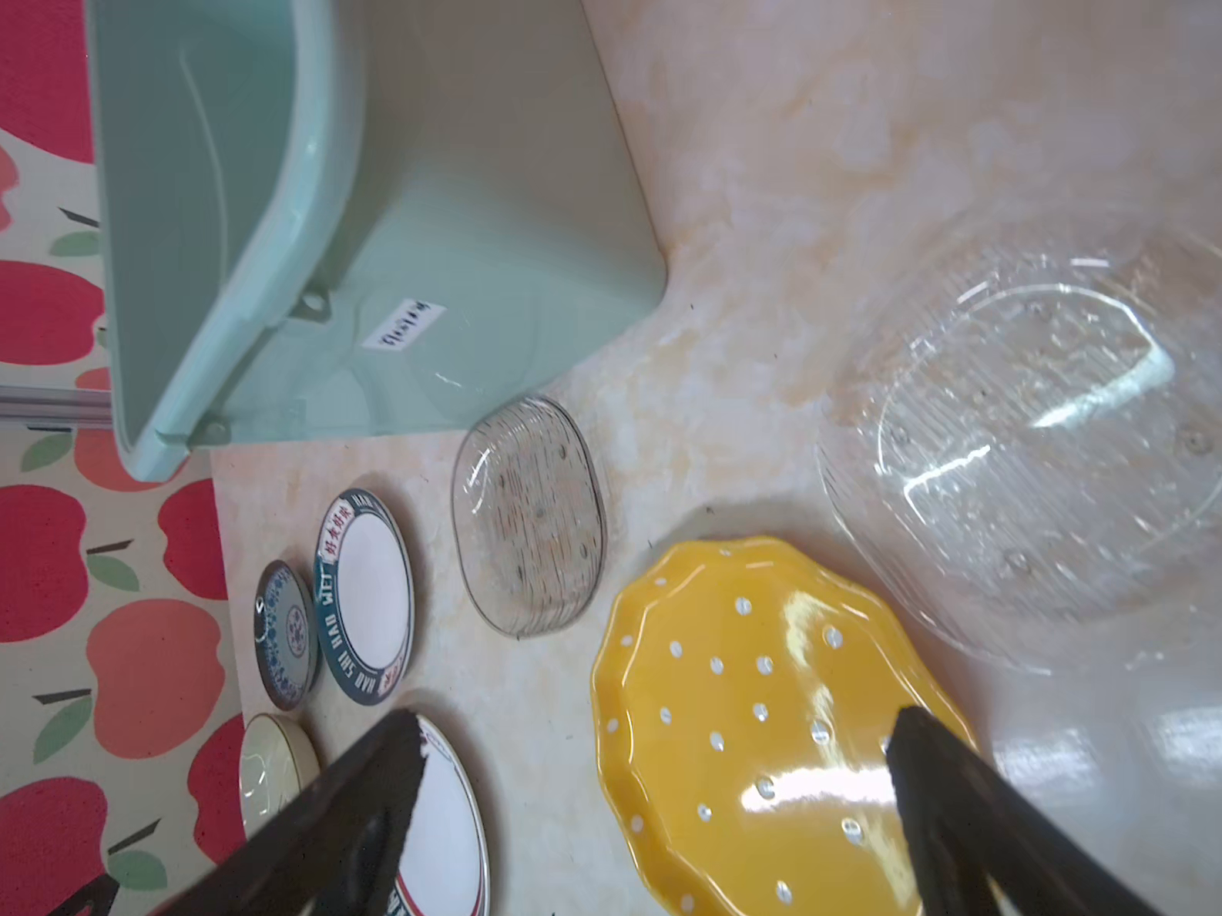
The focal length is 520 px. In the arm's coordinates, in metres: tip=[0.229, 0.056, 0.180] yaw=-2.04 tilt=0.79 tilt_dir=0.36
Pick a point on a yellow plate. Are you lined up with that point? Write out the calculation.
Yellow plate: at (757, 676)
Going straight down, the gripper lands at: (876, 569)
Error right in the image ≈ -0.055 m
Error up in the image ≈ -0.055 m
Image right, in the arm's axes = (cos(yaw), sin(yaw)) = (cos(-2.04), sin(-2.04)) = (-0.452, -0.892)
Image up, in the arm's axes = (-sin(yaw), cos(yaw)) = (0.892, -0.452)
Move = error right × image right + error up × image up = -0.055 × (-0.452, -0.892) + (-0.055) × (0.892, -0.452) = (-0.024, 0.074) m
Goal = tip + move = (0.229, 0.056) + (-0.024, 0.074) = (0.205, 0.130) m
Distance to move = √((-0.024)² + 0.074²) = 0.078 m
Lined up (within 0.02 m)? 0.078 ≥ 0.02, so no
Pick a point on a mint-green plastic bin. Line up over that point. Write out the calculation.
Mint-green plastic bin: at (377, 233)
Going straight down, the gripper lands at: (876, 569)
Error right in the image ≈ -0.114 m
Error up in the image ≈ 0.116 m
Image right, in the arm's axes = (cos(yaw), sin(yaw)) = (cos(-2.04), sin(-2.04)) = (-0.452, -0.892)
Image up, in the arm's axes = (-sin(yaw), cos(yaw)) = (0.892, -0.452)
Move = error right × image right + error up × image up = -0.114 × (-0.452, -0.892) + 0.116 × (0.892, -0.452) = (0.155, 0.049) m
Goal = tip + move = (0.229, 0.056) + (0.155, 0.049) = (0.384, 0.105) m
Distance to move = √(0.155² + 0.049²) = 0.163 m
Lined up to begin with (within 0.02 m)? 0.163 ≥ 0.02, so no
